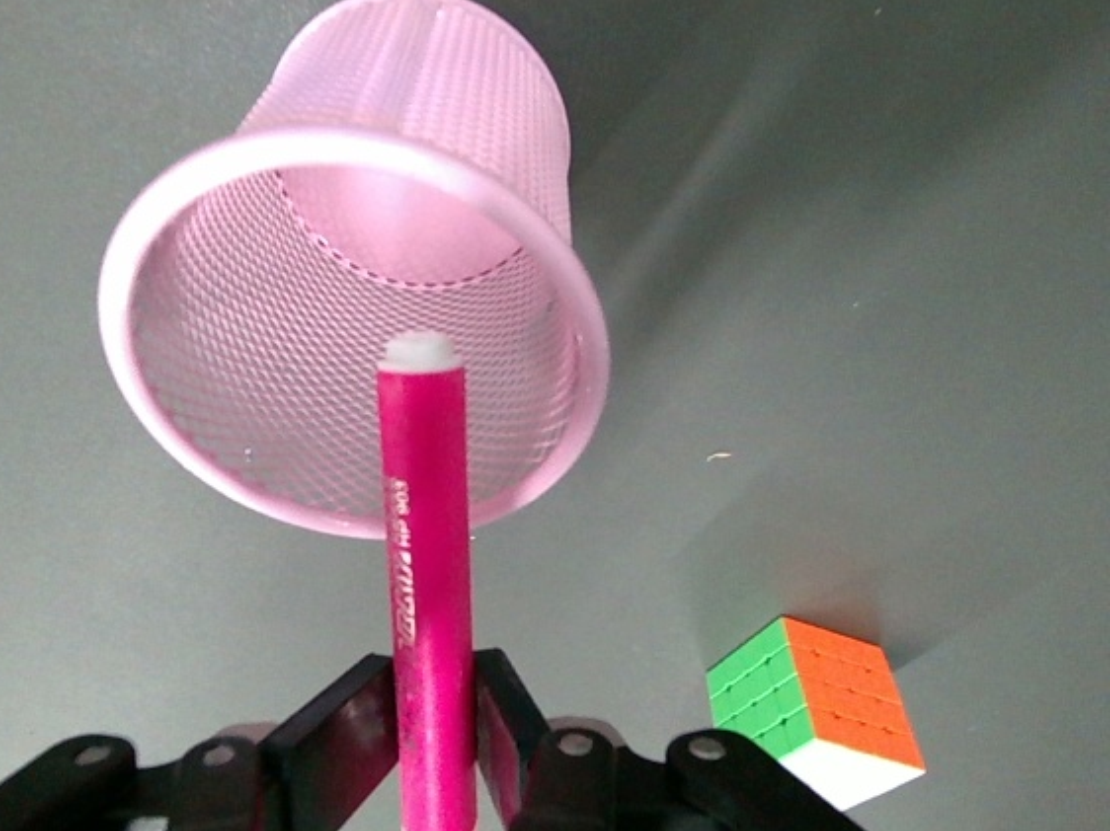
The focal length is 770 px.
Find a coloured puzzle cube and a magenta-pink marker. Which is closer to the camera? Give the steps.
Coloured puzzle cube: pixel (814, 707), depth ≈ 31.9 cm
Magenta-pink marker: pixel (433, 581), depth ≈ 13.4 cm
Compare the depths: 13.4 < 31.9
Closer: magenta-pink marker
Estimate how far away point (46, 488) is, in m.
0.31
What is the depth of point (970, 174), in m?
0.20
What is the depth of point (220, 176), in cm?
11.2
